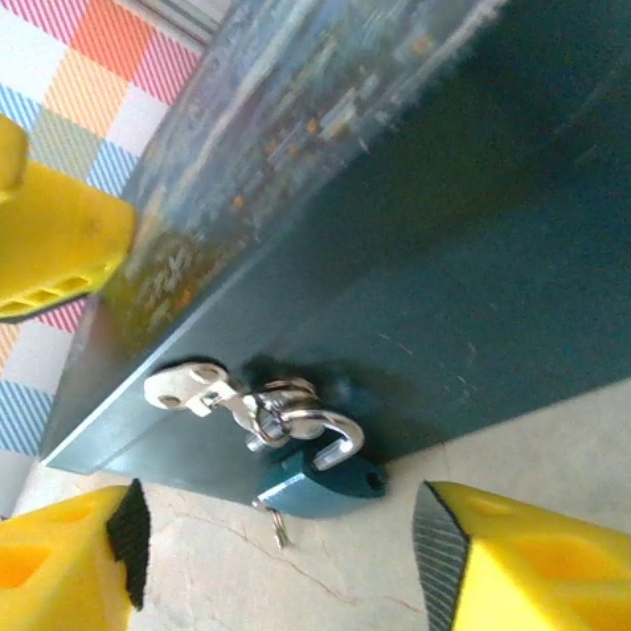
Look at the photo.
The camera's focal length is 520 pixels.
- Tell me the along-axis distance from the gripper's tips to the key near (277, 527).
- 5.3 centimeters ahead.
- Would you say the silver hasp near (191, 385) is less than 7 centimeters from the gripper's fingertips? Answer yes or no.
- Yes.
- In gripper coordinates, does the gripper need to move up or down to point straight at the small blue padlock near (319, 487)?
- Move down.
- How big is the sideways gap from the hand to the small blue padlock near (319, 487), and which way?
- Roughly 1.0 centimeters right.
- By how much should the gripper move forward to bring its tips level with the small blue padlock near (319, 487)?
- It's 2.7 centimeters.
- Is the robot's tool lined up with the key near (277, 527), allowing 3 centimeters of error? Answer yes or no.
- No.
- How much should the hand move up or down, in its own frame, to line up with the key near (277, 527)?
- Shift 6.3 centimeters down.
